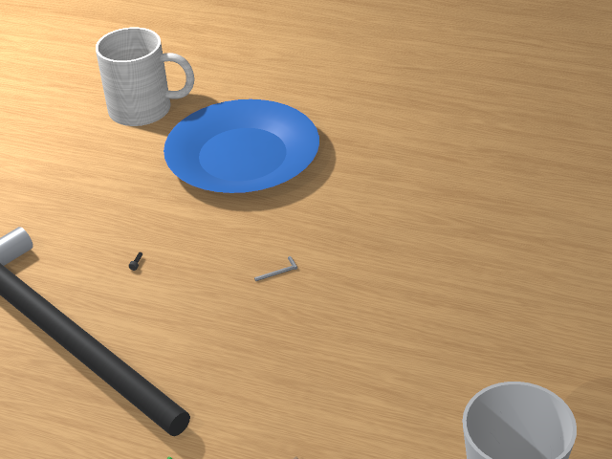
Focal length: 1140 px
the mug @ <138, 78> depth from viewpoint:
1.34 metres
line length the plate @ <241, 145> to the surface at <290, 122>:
0.07 metres
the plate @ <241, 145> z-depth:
1.33 metres
